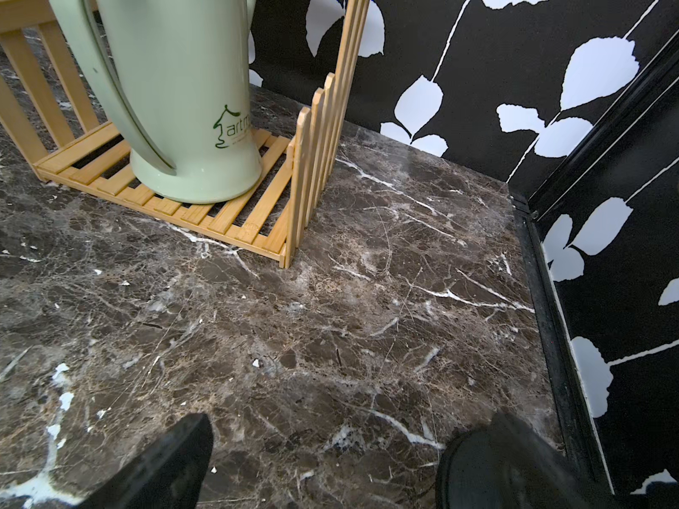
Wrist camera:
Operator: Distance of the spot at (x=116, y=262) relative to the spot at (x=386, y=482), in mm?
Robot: 321 millimeters.
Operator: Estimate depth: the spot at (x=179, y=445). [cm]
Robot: 7.8 centimeters.
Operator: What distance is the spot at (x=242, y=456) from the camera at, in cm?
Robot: 22.1 centimeters.
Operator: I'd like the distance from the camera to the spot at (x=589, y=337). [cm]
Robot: 40.3 centimeters.
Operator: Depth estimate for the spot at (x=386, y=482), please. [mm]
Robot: 231 millimeters.
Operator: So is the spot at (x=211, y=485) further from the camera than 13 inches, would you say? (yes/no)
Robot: No.
